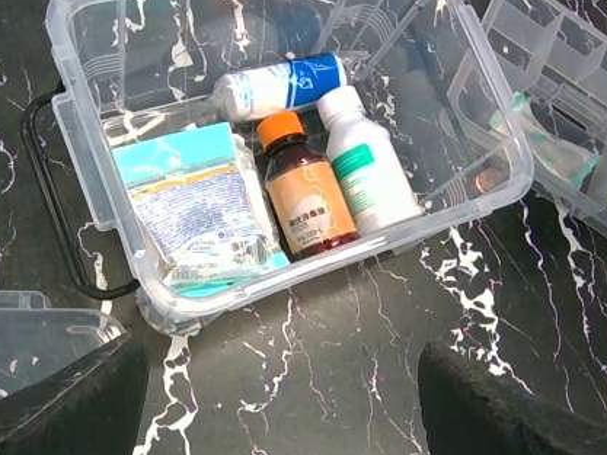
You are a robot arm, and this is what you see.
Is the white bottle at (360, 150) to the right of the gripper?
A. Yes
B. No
A.
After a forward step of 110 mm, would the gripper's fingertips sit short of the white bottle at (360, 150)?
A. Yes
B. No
A.
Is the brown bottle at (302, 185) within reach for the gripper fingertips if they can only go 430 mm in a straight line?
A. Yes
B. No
A.
